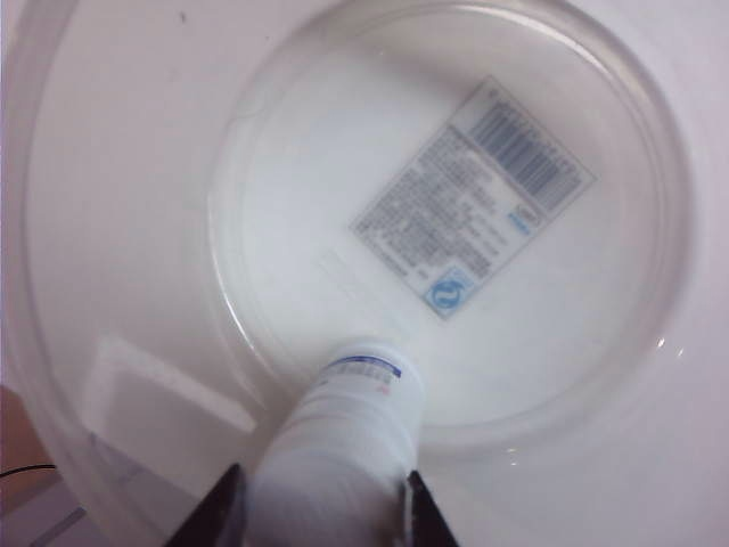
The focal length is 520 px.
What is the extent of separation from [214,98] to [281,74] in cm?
2.2

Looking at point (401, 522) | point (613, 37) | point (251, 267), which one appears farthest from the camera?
point (251, 267)

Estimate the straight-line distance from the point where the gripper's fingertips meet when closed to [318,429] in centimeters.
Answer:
1.1

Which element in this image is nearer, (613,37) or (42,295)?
(613,37)

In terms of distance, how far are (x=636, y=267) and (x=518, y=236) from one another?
3.4cm

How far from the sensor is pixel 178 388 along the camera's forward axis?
0.179 meters

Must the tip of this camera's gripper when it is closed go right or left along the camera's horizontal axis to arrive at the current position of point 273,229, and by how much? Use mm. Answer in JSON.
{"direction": "left", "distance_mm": 22}

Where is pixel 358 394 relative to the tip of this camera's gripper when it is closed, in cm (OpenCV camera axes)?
(0.6, -0.9, 2.4)

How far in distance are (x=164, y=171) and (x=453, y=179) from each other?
3.58 inches

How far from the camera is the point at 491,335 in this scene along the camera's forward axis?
0.160 meters

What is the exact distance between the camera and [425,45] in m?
0.147

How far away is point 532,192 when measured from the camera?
150mm

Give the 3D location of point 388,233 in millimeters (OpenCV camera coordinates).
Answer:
(5, -12, 158)

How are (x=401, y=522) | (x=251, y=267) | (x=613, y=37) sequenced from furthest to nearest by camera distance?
(x=251, y=267)
(x=613, y=37)
(x=401, y=522)

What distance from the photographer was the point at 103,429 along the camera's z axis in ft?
0.608

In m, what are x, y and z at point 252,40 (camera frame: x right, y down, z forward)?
(-0.035, -0.069, 0.154)

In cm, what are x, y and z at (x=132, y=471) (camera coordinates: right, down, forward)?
(-8.5, 7.1, 18.7)

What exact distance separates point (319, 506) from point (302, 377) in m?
0.075

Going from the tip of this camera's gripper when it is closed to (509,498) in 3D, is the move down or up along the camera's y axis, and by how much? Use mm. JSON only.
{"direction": "down", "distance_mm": 37}

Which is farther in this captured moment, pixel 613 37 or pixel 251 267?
pixel 251 267

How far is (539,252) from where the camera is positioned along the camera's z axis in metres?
0.153

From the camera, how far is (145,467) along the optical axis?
186 mm

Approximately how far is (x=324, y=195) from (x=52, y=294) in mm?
101

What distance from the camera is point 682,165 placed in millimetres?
144

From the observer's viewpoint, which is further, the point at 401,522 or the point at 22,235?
the point at 22,235

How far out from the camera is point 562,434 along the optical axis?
0.163 m

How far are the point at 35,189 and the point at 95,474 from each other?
102 mm
